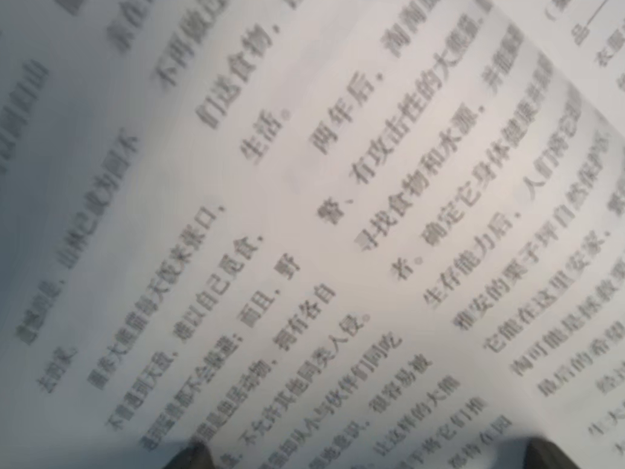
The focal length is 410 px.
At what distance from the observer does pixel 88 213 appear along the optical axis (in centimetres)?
8.1

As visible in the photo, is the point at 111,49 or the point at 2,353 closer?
the point at 111,49

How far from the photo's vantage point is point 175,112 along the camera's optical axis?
0.073 m

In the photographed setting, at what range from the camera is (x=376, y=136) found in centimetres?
7.1

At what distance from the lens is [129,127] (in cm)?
7.5

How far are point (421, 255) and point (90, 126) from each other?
0.063 m

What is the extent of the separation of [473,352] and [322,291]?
1.34 inches

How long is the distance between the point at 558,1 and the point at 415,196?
0.060 metres

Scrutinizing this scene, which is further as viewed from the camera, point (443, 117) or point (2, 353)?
point (2, 353)

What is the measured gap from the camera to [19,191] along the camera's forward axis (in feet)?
0.270

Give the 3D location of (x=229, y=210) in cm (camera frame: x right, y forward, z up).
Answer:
(-1.5, 7.8, 0.4)

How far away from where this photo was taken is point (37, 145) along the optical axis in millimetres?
79

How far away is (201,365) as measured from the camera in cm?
8.9

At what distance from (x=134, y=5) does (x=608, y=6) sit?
4.02 inches

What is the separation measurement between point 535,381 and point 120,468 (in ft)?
0.306

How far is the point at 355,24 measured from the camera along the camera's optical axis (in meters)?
0.067

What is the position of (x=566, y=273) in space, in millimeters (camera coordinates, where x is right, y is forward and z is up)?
(52, 76, -8)

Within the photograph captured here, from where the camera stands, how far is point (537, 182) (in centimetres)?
7.3

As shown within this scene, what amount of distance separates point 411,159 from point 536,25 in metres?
0.049

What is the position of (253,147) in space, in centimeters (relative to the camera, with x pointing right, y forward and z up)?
(-1.0, 7.4, 1.5)
